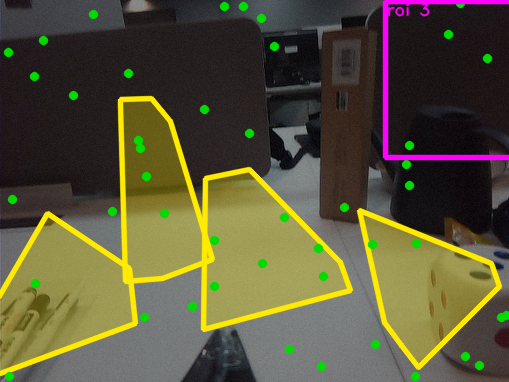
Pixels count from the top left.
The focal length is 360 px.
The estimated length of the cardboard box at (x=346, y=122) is 11in.
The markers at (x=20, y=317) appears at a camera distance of 15in.
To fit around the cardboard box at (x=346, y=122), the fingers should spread 3in.
